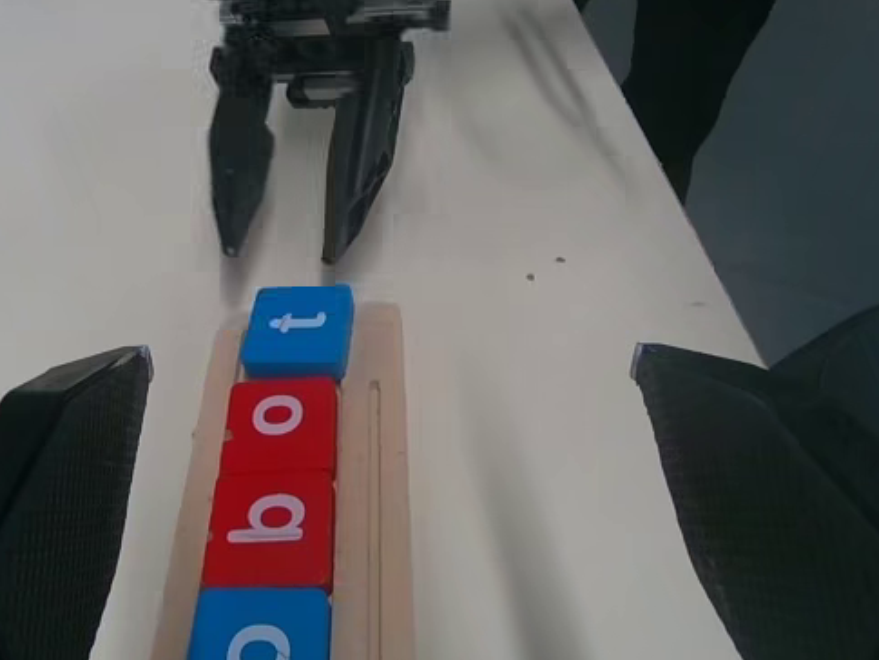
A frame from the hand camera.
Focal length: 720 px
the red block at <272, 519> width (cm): 2.7
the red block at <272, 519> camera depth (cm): 15.8
